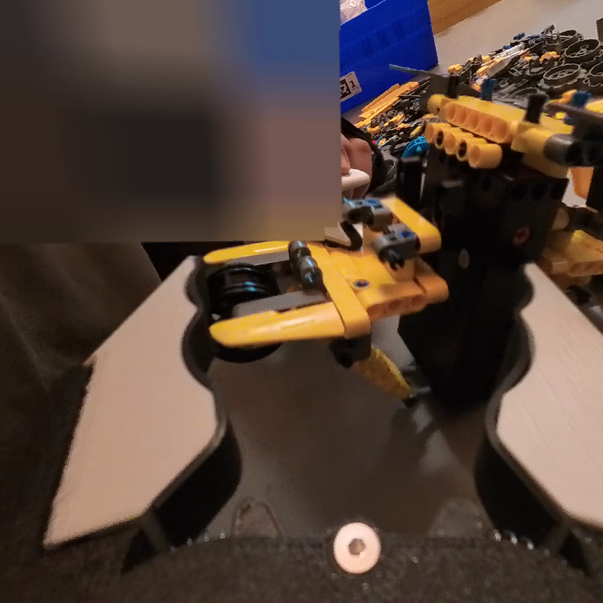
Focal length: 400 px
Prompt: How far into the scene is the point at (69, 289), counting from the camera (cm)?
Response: 27.7 centimetres

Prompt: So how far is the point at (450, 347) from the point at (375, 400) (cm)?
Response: 6.7 centimetres

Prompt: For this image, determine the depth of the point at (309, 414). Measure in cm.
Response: 23.7 centimetres

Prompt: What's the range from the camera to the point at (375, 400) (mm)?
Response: 218 millimetres

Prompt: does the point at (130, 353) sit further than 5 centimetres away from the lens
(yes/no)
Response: yes

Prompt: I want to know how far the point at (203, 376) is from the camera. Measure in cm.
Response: 9.3 centimetres

